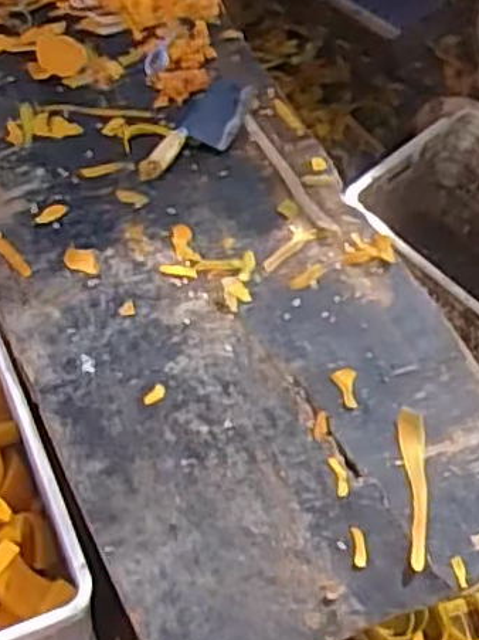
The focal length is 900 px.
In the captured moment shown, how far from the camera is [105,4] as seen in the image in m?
1.60

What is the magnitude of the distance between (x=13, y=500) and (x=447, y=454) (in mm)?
616

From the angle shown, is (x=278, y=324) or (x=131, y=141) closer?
(x=278, y=324)

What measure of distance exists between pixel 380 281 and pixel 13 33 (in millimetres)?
753

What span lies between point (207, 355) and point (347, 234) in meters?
0.32

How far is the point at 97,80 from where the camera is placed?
152.3 centimetres

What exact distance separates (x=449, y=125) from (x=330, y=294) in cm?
45.7

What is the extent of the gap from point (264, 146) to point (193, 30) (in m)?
0.27

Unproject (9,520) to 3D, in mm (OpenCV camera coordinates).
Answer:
(-310, 269, 1175)

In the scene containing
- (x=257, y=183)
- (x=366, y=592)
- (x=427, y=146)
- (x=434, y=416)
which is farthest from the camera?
(x=427, y=146)

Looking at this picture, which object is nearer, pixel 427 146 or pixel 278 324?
pixel 278 324

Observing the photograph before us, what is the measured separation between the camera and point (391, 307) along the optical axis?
1.36 meters

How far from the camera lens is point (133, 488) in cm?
114.8

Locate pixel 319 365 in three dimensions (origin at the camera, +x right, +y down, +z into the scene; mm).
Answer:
(113, 66, 1287)

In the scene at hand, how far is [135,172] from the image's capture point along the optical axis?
143.2cm

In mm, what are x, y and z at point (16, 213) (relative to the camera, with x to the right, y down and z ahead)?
(-341, -161, 1361)

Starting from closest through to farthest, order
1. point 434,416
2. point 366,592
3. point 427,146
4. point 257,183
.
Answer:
point 366,592 < point 434,416 < point 257,183 < point 427,146

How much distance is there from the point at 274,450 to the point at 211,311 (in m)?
0.24

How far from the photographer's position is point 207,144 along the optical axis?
4.858 feet

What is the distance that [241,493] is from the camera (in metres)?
1.17

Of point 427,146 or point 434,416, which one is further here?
point 427,146

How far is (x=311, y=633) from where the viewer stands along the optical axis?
1.09 metres

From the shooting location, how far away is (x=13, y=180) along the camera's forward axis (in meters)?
1.40
